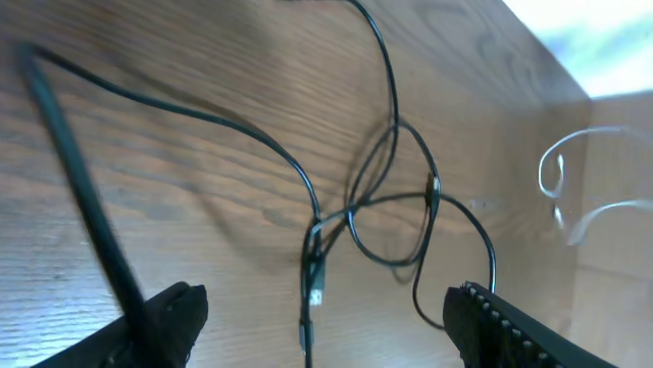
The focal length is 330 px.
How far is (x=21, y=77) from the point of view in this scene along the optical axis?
0.163 meters

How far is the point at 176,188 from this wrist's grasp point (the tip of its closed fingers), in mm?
154

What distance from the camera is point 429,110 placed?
381 millimetres

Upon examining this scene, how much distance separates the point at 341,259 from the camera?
0.995 feet

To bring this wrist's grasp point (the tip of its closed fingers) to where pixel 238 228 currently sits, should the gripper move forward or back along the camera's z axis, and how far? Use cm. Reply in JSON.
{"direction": "forward", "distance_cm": 14.4}

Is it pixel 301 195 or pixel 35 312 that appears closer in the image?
pixel 35 312

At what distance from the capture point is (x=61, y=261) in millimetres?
175

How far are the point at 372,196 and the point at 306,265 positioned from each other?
9.6cm

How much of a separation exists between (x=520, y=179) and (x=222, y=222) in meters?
0.517

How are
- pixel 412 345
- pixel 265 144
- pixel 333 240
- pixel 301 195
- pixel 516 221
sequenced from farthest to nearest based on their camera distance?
pixel 516 221 → pixel 412 345 → pixel 333 240 → pixel 301 195 → pixel 265 144

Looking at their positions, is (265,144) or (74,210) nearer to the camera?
(74,210)

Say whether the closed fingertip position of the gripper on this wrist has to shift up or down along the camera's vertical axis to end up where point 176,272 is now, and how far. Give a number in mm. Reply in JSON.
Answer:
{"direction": "down", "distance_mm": 23}

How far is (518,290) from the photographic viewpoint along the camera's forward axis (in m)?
0.570

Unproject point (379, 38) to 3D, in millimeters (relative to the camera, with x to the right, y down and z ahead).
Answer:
(49, -142, 322)

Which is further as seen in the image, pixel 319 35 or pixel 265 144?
pixel 319 35

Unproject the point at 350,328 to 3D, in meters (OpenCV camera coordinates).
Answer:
(0.020, 0.137, 0.315)

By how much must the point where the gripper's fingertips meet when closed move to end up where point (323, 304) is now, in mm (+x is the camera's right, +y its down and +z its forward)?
(-4, 72, 197)

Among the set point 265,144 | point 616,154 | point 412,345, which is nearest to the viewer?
point 265,144

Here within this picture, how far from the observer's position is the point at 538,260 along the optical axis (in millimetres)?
627

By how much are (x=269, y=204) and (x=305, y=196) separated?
0.034 metres

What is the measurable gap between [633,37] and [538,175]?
27.1cm

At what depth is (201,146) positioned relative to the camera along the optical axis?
220 millimetres

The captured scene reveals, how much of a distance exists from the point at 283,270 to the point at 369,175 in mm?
123

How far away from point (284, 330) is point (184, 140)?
16.6cm

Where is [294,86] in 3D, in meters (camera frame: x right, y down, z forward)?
(-0.028, -0.078, 0.264)

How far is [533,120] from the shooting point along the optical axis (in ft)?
1.905

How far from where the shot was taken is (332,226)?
0.965ft
